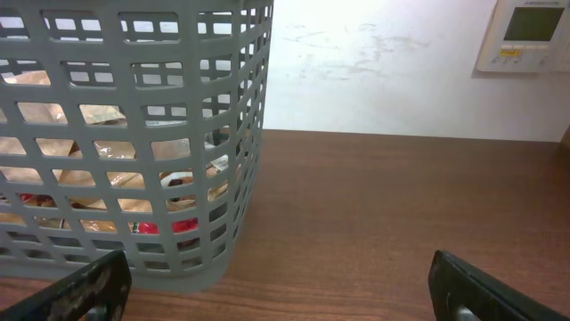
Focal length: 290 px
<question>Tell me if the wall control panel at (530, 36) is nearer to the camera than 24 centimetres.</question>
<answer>no</answer>
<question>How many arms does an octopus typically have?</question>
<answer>An octopus typically has eight arms.</answer>
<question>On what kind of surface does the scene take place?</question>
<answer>The scene takes place on a brown, wood-like surface in front of a pale wall.</answer>
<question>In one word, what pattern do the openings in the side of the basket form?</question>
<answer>Grid</answer>
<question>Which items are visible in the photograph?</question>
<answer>A grey plastic basket holding assorted wrapped items, a wall-mounted panel with a small screen, and the dark tips of a gripper are visible.</answer>
